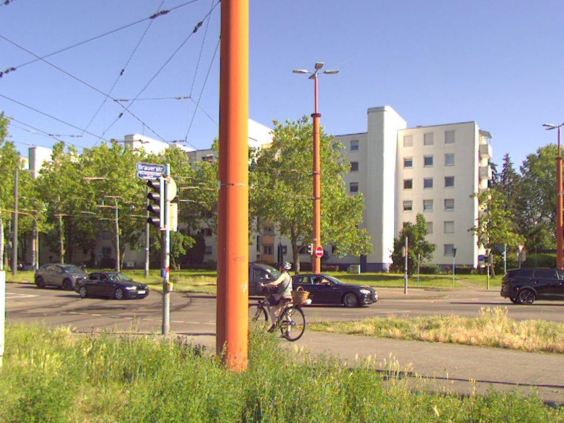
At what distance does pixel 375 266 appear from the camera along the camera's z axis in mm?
70809

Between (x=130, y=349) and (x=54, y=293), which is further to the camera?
(x=54, y=293)

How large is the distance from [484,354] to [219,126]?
583cm

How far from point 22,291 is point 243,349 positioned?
25692 millimetres

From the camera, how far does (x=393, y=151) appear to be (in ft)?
247

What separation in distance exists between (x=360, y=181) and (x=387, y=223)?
7.73 m

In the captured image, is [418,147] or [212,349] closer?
[212,349]

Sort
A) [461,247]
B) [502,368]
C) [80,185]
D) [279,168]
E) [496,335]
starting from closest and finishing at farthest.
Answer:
[502,368] < [496,335] < [279,168] < [80,185] < [461,247]

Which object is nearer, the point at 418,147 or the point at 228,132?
the point at 228,132

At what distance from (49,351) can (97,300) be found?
1702cm

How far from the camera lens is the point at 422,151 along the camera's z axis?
73802 mm

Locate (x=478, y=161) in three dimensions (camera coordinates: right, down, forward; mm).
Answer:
(26604, -6450, 77135)

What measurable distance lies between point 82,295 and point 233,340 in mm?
21783

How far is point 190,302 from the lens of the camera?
2353 cm

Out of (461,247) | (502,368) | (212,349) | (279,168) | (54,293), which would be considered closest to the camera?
(212,349)

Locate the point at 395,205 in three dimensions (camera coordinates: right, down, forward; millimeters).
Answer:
(14983, -672, 74644)

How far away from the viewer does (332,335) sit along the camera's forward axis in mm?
11845

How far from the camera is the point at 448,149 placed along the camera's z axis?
72.4 meters

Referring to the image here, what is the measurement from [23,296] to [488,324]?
21.9m

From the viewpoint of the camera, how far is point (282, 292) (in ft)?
39.4

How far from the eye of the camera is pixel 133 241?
74.2 m

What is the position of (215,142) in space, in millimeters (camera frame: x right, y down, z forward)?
(-922, -906, 7703)

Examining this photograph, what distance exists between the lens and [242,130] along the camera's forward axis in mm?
7854
